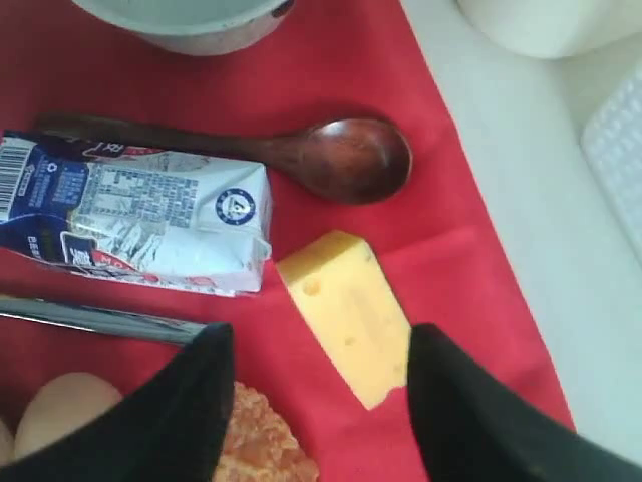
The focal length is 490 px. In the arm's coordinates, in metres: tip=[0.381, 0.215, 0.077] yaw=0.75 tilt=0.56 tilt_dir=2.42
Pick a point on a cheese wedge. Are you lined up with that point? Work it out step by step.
Cheese wedge: pixel (346, 311)
Going straight down, the gripper lands at: (329, 347)
Offset right in the image: about 0.007 m
Offset up in the image: about 0.013 m
Image right, in the arm's axes = (cos(yaw), sin(yaw)) = (cos(0.75), sin(0.75)) = (0.732, 0.682)
Image up, in the arm's axes = (-sin(yaw), cos(yaw)) = (-0.682, 0.732)
Move = offset right * image right + offset up * image up = 0.007 * (0.732, 0.682) + 0.013 * (-0.682, 0.732) = (-0.004, 0.014) m
Target = tip + move = (0.381, 0.215) + (-0.004, 0.014) = (0.377, 0.229) m
Length of the move = sqrt((-0.004)^2 + 0.014^2) = 0.015 m
Lined up (within 0.02 m)? 0.015 < 0.02, so yes
